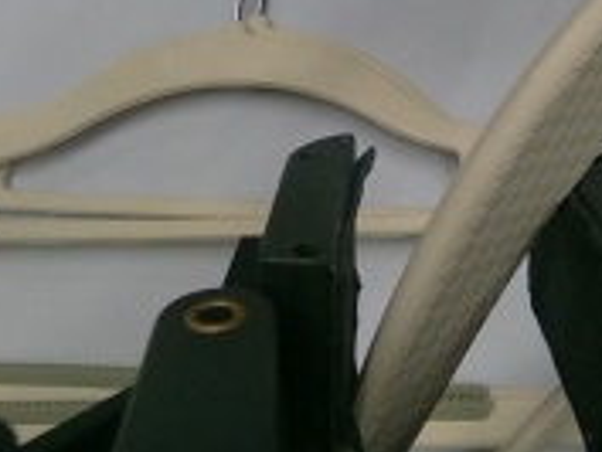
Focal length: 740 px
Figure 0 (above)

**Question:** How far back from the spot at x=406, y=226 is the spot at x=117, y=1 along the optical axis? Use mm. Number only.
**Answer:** 48

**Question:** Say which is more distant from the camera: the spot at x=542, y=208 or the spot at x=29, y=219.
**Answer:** spot at x=29, y=219

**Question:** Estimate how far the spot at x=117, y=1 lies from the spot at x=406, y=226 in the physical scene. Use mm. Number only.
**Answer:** 133

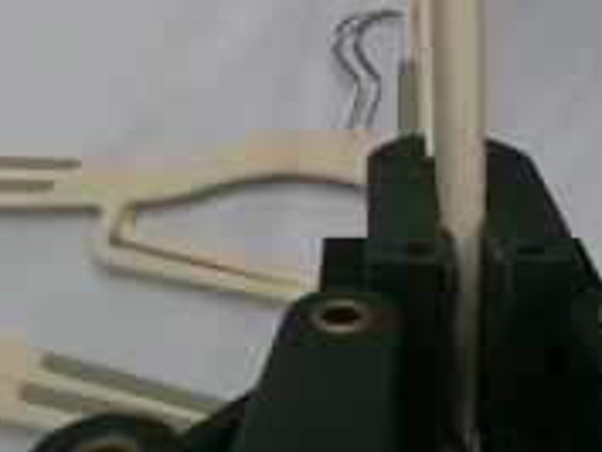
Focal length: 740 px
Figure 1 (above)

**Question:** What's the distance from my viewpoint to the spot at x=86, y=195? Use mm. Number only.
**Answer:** 285

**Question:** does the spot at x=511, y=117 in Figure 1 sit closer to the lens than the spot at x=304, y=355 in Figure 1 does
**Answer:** No.

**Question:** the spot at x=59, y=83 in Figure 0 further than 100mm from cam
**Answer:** Yes.

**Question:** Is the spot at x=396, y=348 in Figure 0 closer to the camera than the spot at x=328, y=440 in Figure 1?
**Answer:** No.

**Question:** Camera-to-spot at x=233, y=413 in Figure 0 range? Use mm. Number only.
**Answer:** 62

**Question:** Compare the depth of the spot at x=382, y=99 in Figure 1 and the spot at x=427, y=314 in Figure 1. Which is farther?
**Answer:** spot at x=382, y=99 in Figure 1

